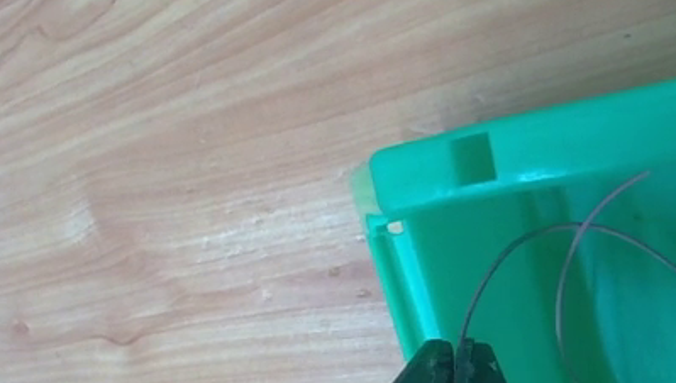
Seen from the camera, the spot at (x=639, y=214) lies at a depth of 0.16 metres.
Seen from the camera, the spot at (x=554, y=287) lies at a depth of 0.17 metres.
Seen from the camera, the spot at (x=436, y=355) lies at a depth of 0.13 metres.
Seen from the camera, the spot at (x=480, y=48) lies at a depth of 0.18 metres.
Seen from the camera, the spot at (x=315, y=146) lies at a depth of 0.22 metres.
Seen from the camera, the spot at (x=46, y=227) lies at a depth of 0.30 metres.
